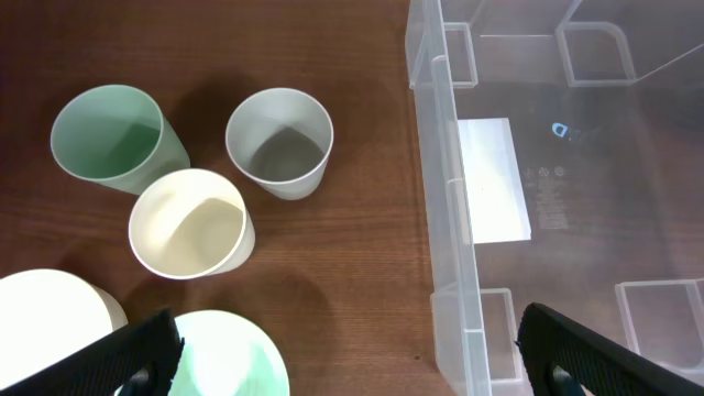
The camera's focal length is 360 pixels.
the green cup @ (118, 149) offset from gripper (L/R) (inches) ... left: 8.1
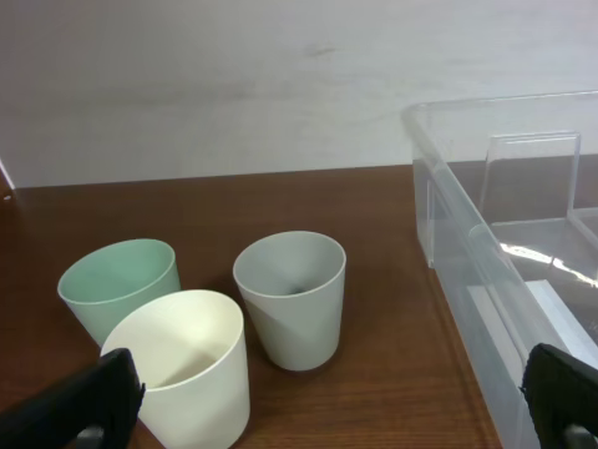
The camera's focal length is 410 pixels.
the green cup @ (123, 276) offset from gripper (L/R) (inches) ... left: 6.7
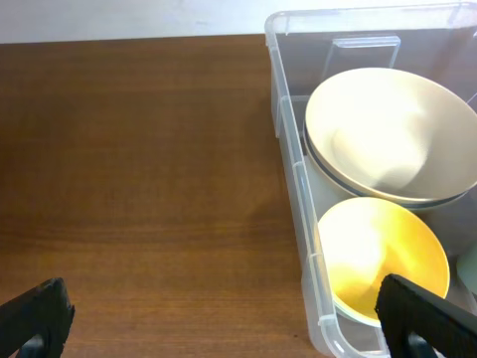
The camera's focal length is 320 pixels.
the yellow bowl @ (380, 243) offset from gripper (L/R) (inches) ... right: 6.4
